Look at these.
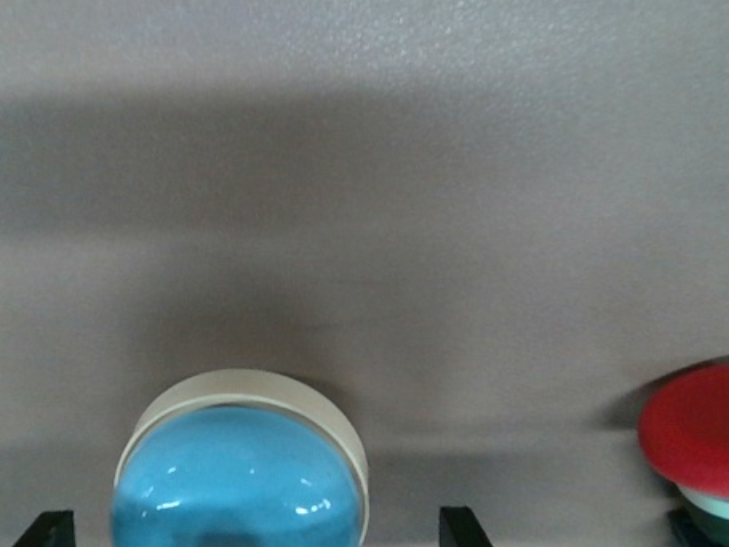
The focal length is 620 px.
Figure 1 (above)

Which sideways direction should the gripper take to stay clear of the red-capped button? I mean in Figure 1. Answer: Left
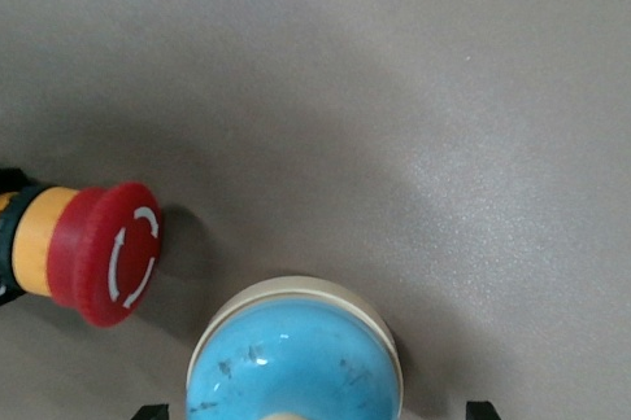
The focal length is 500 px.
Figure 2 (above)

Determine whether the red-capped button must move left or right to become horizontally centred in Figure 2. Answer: Right
